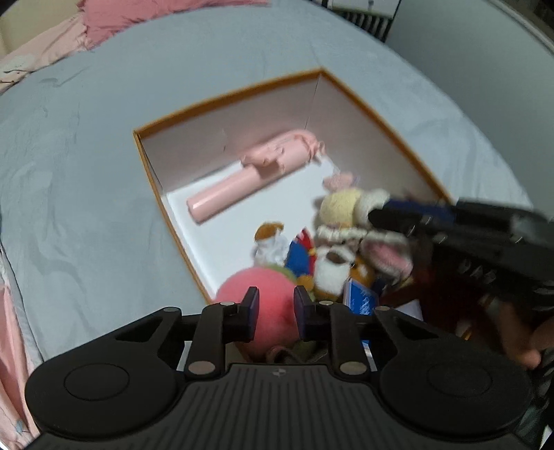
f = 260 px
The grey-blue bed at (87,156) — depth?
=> ~12.2in
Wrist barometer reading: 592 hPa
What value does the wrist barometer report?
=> The wrist barometer reports 592 hPa.
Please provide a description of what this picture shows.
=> A black gripper is positioned over an open box with an orange-brown rim, which holds soft toys and a pink cylindrical object and rests on a grey-blue fabric surface.
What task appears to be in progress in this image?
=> Handling items in a box
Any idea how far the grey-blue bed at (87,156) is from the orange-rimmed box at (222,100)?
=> ~10.0in
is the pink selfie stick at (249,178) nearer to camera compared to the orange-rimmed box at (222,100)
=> nope
